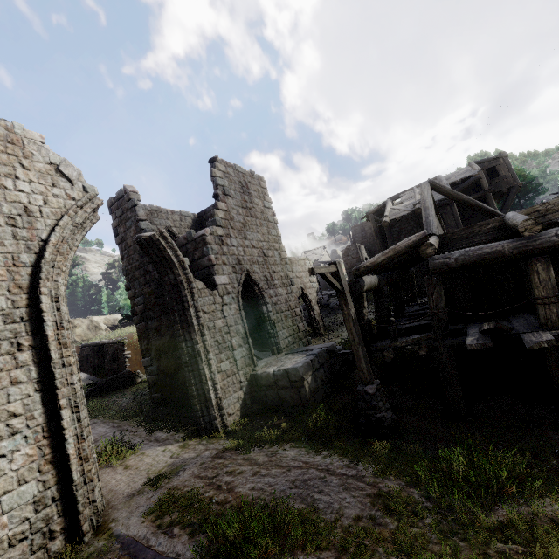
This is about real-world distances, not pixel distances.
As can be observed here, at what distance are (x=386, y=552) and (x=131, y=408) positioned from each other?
12.3 m

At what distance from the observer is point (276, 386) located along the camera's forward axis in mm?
10094

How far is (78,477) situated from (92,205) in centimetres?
636

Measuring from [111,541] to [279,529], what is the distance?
3.30 metres

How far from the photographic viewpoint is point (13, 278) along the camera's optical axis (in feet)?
19.2

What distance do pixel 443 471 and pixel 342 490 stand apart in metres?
2.07

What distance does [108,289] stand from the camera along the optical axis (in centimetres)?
4838

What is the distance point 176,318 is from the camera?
30.0 feet

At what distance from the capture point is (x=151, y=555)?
484 centimetres

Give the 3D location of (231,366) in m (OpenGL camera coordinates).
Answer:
(-1.77, -3.17, -10.21)

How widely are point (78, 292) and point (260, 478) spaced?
193ft

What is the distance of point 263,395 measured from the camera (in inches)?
410

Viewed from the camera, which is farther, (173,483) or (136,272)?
(136,272)

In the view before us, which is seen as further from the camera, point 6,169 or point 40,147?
point 40,147

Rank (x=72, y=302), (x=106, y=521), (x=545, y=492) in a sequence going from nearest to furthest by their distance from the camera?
(x=545, y=492) < (x=106, y=521) < (x=72, y=302)

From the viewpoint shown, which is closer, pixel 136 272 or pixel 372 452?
pixel 372 452

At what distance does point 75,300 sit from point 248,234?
52.6 metres

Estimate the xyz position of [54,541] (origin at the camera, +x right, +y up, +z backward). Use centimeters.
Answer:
(-424, -495, -527)

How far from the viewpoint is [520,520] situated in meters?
4.27

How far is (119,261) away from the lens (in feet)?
181

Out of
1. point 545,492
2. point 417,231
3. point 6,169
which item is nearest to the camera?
point 545,492

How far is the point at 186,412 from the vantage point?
11.2m

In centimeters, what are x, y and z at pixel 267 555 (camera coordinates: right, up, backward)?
(-19, -433, -439)
